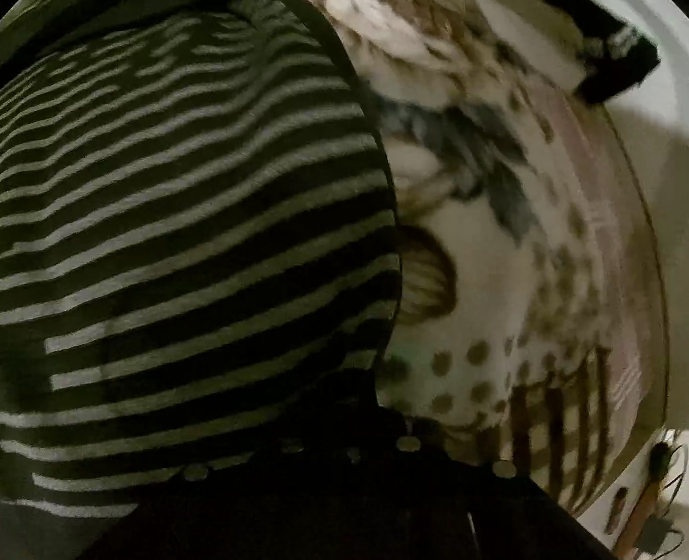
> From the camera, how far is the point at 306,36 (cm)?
14.9cm
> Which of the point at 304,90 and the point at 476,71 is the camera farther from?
the point at 476,71
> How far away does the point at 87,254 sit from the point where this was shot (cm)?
10.0cm
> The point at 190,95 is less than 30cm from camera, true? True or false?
true
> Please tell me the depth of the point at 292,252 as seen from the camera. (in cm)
11.9cm
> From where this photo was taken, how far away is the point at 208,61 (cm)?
13.5cm
